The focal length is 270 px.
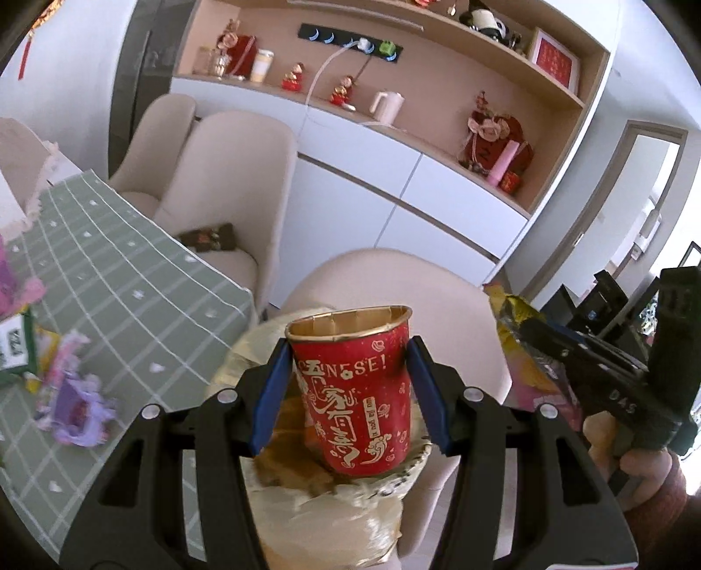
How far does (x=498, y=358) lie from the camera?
13.74 inches

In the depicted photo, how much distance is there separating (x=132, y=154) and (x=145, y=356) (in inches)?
44.86

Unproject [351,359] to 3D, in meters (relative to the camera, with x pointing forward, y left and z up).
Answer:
(0.103, -0.001, -0.031)

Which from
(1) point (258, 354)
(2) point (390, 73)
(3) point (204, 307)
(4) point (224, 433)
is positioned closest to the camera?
(4) point (224, 433)

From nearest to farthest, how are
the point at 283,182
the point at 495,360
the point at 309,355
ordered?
the point at 309,355, the point at 495,360, the point at 283,182

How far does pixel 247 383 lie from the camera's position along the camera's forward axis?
3.36 inches

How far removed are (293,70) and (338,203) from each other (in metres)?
0.69

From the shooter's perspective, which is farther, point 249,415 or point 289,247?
point 289,247

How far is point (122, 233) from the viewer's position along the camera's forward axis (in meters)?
0.32

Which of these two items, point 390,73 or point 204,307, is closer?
point 204,307

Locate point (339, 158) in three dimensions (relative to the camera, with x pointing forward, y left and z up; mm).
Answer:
(861, 29, 417)

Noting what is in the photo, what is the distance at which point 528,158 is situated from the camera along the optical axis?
0.83 m

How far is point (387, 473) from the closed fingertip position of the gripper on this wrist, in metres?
0.14

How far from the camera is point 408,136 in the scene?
880 mm

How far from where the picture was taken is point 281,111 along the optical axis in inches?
32.19

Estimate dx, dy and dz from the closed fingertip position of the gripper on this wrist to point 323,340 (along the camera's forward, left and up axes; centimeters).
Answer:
(-2.7, 0.9, 1.1)

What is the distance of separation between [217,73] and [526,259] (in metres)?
3.11

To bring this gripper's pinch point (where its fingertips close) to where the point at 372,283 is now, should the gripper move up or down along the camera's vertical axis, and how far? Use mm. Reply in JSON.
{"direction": "up", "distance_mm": 30}

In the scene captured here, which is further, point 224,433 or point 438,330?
point 438,330

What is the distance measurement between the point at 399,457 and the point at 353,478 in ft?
0.27

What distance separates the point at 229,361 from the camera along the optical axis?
22.7 centimetres

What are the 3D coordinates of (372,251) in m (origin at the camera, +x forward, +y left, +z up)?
(0.344, -0.031, 0.037)

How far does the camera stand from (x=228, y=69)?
94.3 centimetres

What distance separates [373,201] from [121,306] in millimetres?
817

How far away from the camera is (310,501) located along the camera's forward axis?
0.14m

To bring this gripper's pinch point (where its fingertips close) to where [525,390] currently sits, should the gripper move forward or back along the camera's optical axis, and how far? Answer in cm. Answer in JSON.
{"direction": "forward", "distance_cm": 3.5}

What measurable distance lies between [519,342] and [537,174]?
0.91 metres
